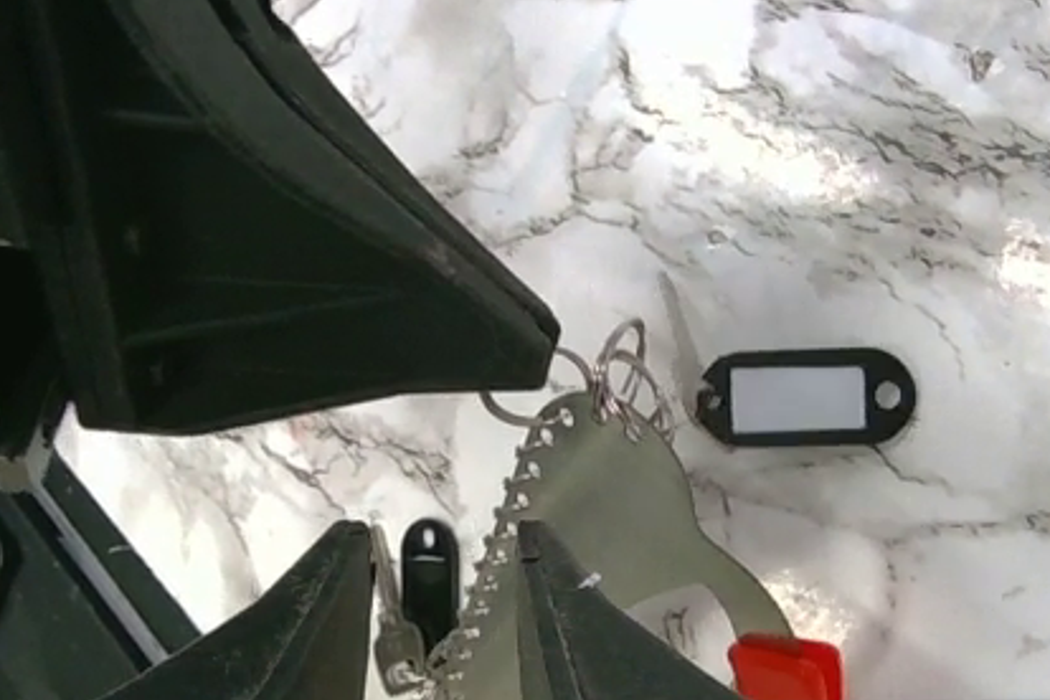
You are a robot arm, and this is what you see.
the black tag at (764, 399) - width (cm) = 2.3
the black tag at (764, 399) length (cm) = 5.2
